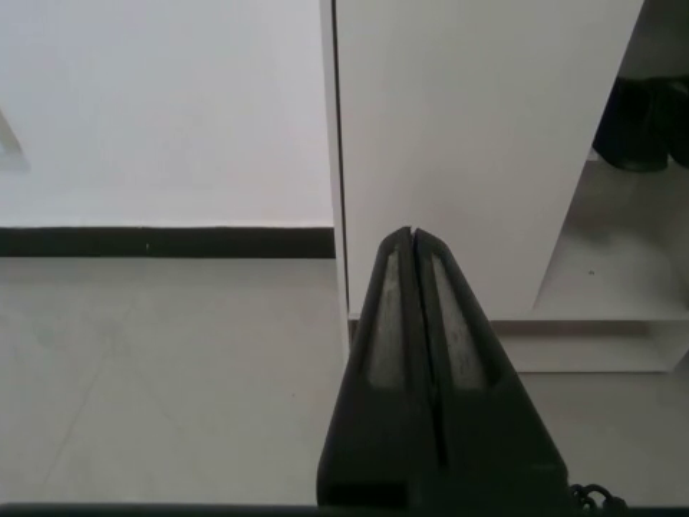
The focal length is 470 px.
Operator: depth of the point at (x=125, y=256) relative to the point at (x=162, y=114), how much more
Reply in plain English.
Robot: From the viewpoint, the point at (x=125, y=256) is farther than the point at (x=162, y=114) by approximately 201 millimeters.
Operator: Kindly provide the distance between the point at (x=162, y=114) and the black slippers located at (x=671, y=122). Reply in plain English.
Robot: Straight-line distance, the point at (x=162, y=114) to the black slippers located at (x=671, y=122): 791 millimeters.
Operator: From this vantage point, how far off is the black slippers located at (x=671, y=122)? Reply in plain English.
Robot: The camera sees the black slippers located at (x=671, y=122) at a depth of 610 millimeters.
